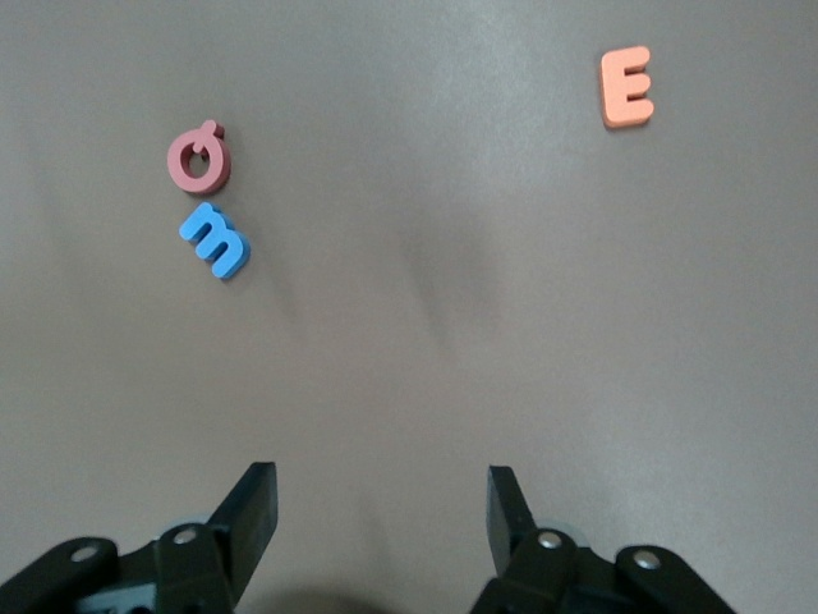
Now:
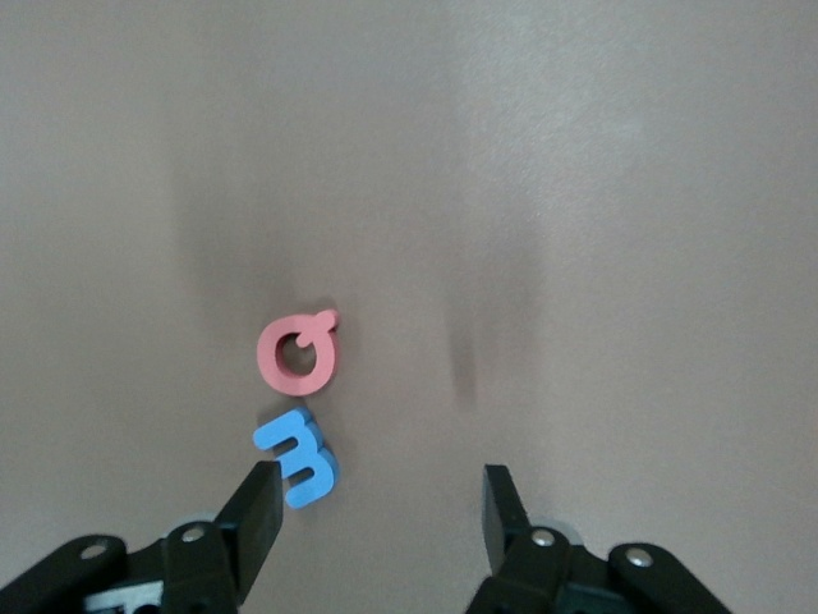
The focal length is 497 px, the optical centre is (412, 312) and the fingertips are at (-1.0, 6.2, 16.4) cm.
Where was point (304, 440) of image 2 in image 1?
[215, 222]
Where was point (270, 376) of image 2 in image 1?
[180, 180]
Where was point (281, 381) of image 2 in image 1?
[188, 182]
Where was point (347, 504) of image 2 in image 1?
[262, 267]
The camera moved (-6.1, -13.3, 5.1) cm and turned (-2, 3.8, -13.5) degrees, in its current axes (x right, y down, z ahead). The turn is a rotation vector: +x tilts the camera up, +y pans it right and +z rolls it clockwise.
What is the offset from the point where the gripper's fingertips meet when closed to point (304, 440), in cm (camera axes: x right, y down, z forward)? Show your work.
Same point in image 1: (215, 222)
Lens distortion: small
Without the rotation = (215, 222) rotated by (2, -3.8, 13.5) degrees = (204, 152)
Shift in y = 152 − 440 = -288 px
Pixels from centre = 152 − 312 = -160 px
Depth = (focal length × move down − pixels from centre × move ahead) ÷ shift = (497 × (-13.3) − (-160) × 5.1) ÷ (-288) = (-6610.1 − (-816)) ÷ (-288) = -5794.1 ÷ (-288) = 20.1 cm
Right of the camera = (x − centre x) × depth ÷ focal length = (304 − 412) × 20.1 ÷ 497 = -4.4 cm
Down from the camera = (y − centre y) × depth ÷ focal length = (440 − 312) × 20.1 ÷ 497 = 5.2 cm
Offset = (right, down, depth) − fingertips = (-4.4, 5.2, 20.1) − (-1.0, 6.2, 16.4) = (-3.4, -1.0, 3.7) cm
If I closed now, would that point be between the fingertips? no
